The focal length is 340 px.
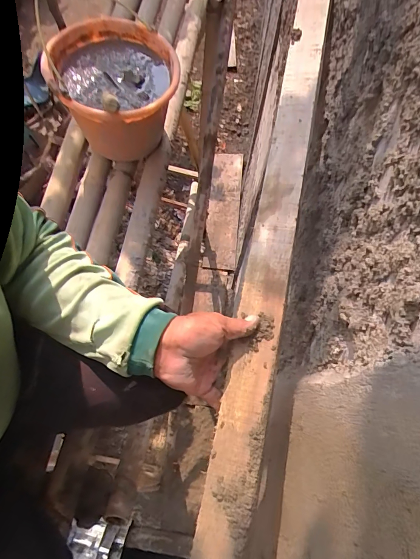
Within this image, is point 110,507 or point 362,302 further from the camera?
point 110,507

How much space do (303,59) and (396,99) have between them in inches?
10.61

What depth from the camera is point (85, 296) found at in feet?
1.230

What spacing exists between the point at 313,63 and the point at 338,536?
634 millimetres

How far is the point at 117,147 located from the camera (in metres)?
0.922

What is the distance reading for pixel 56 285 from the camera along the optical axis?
1.262 ft

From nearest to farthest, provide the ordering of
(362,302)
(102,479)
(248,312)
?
(362,302)
(248,312)
(102,479)

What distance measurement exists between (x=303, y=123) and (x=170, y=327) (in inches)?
14.69

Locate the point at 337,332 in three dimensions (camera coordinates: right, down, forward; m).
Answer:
(0.159, 0.066, 0.429)

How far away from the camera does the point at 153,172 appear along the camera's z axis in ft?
3.121

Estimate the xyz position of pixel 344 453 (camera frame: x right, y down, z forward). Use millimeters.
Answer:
(127, 164, 325)

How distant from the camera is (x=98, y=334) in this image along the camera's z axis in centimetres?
36.4

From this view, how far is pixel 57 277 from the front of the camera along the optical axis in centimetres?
38.8

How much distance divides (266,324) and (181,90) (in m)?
0.903

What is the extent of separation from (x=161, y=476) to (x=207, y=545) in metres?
1.851

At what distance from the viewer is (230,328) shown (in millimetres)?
392

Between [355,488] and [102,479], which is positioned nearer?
[355,488]

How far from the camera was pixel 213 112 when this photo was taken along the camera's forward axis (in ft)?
4.915

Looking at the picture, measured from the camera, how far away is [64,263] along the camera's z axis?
15.59 inches

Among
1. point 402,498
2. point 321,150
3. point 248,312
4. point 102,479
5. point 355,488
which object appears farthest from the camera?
point 102,479

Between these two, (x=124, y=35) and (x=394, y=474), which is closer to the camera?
(x=394, y=474)

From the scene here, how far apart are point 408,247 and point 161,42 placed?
31.64 inches

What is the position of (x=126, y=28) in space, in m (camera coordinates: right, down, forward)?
(-0.206, -0.620, 0.851)
